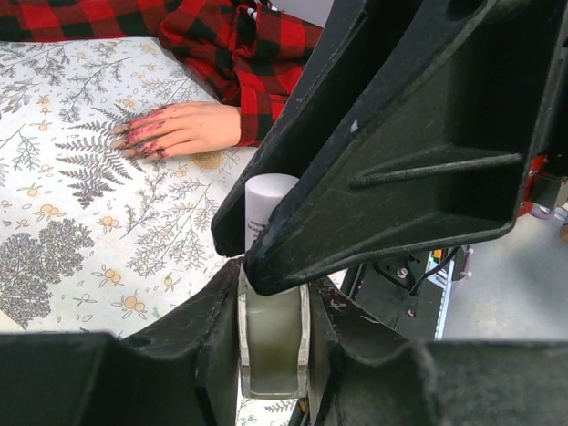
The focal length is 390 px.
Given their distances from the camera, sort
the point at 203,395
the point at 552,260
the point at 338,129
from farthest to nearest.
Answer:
the point at 552,260, the point at 338,129, the point at 203,395

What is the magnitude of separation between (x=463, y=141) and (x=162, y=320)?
9.1cm

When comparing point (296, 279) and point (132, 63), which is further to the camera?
point (132, 63)

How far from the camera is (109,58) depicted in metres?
0.535

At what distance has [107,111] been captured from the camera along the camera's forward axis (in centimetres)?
48.9

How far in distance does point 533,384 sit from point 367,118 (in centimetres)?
6.9

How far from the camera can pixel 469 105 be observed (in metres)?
0.105

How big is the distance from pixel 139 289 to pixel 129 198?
10.9cm

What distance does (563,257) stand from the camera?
2.308 feet

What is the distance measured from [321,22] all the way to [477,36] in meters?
0.708

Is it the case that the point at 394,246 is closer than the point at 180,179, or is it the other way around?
the point at 394,246

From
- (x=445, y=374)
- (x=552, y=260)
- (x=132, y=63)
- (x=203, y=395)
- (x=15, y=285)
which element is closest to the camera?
(x=445, y=374)

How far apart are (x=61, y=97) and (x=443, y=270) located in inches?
22.08

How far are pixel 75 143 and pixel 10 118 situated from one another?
73 mm

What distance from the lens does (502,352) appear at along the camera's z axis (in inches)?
1.30

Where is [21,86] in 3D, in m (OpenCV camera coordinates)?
(-0.313, -0.151, 0.460)

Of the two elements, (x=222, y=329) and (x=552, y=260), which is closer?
(x=222, y=329)

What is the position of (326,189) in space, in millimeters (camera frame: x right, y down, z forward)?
(10, -6, 94)

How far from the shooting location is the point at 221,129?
495 mm

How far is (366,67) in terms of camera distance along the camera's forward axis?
0.113 meters

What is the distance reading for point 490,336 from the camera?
54.2 centimetres

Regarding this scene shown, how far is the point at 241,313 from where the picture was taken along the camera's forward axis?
0.108 meters

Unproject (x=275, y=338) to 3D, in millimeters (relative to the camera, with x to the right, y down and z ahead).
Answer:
(-2, 35, 108)
